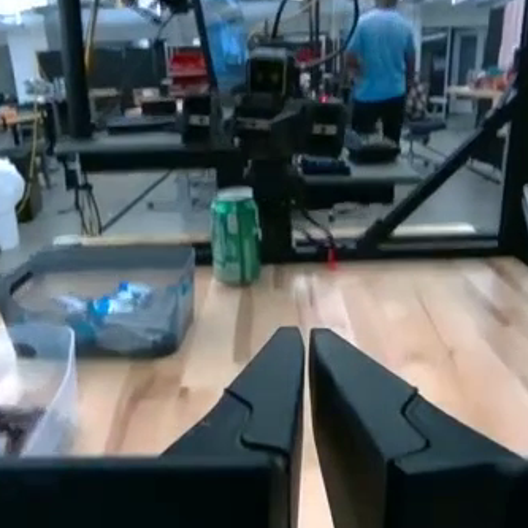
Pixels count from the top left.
the green can aperture needed: 2.6 inches
estimated depth of the green can: 26.6 inches
